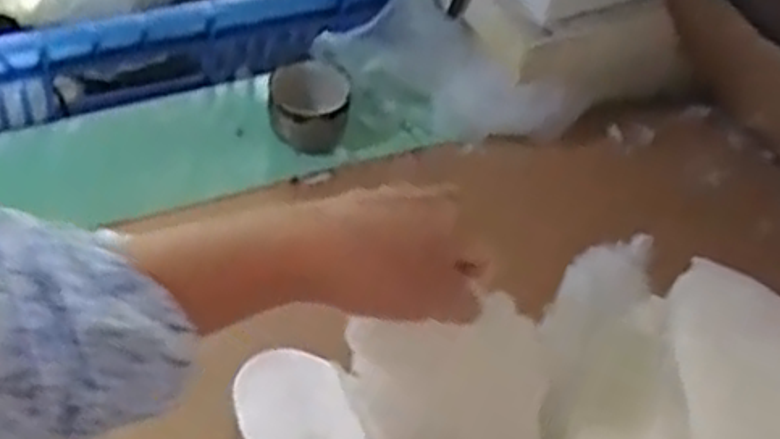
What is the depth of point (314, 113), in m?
0.78
